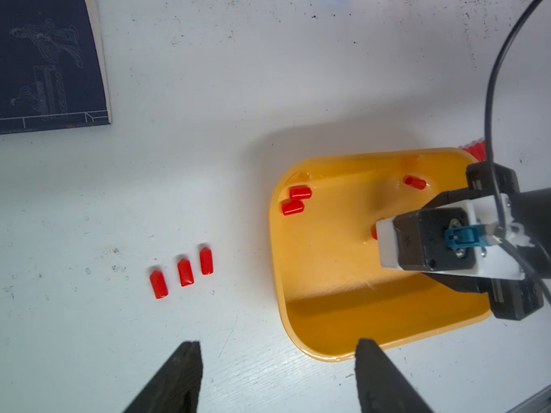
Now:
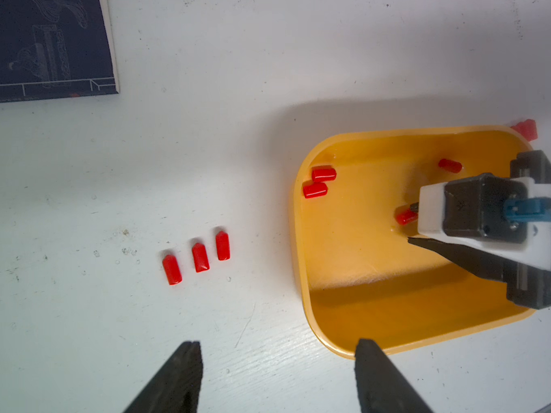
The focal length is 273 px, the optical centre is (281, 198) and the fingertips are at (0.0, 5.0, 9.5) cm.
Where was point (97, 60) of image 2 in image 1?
[91, 96]
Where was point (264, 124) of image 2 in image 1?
[245, 149]
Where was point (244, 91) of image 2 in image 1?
[226, 120]
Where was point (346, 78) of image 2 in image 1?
[318, 106]
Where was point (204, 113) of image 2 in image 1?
[189, 140]
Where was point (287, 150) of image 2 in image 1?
[265, 172]
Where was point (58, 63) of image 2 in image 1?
[56, 98]
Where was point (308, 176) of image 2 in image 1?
[286, 195]
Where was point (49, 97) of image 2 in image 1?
[47, 128]
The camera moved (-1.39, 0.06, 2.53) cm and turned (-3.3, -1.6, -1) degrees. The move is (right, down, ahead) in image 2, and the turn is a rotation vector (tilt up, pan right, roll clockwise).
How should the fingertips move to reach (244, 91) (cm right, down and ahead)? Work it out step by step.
In image 1: (226, 120)
Lens distortion: small, but non-square pixels can throw off triangulation
Estimated depth ≈ 26.5 cm
Right of the camera ≈ -3.5 cm
Down from the camera ≈ -9.7 cm
From the fingertips = (right, down, depth) - fingertips = (-3.5, -9.7, 26.5) - (0.0, 5.0, 9.5) = (-3.5, -14.7, 17.0) cm
Between the fingers? no
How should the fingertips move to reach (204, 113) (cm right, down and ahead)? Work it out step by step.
In image 1: (189, 140)
Lens distortion: small
Without the rotation = (189, 140) rotated by (3.3, 1.6, 1) degrees = (197, 122)
Parallax in y = 122 - 113 = 9 px, too small to triangulate
Estimated depth ≈ 25.5 cm
Right of the camera ≈ -7.1 cm
Down from the camera ≈ -7.4 cm
From the fingertips = (right, down, depth) - fingertips = (-7.1, -7.4, 25.5) - (0.0, 5.0, 9.5) = (-7.1, -12.4, 16.0) cm
Between the fingers? no
